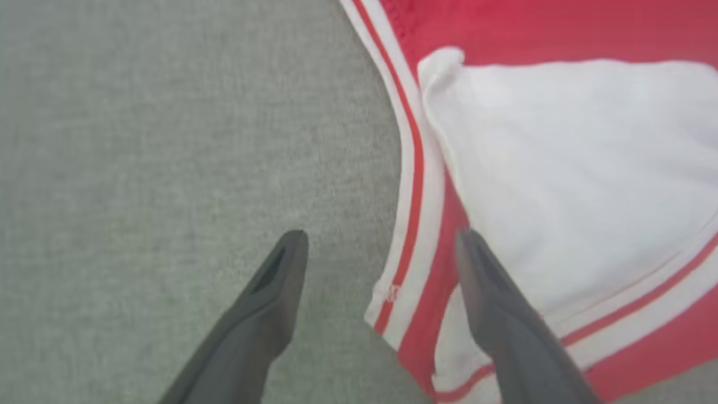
nearer the camera, the surface at [163, 284] or the surface at [255, 386] - the surface at [255, 386]
the surface at [392, 3] depth from viewpoint - 15.9 cm
depth at the surface at [219, 17] - 17.3 cm
spatial distance the surface at [537, 63] to the surface at [163, 284] - 16.9 cm
the surface at [537, 63] z distance from camera - 14.7 cm
measured depth of the surface at [558, 39] - 15.0 cm
the surface at [631, 98] distance to camera - 13.8 cm
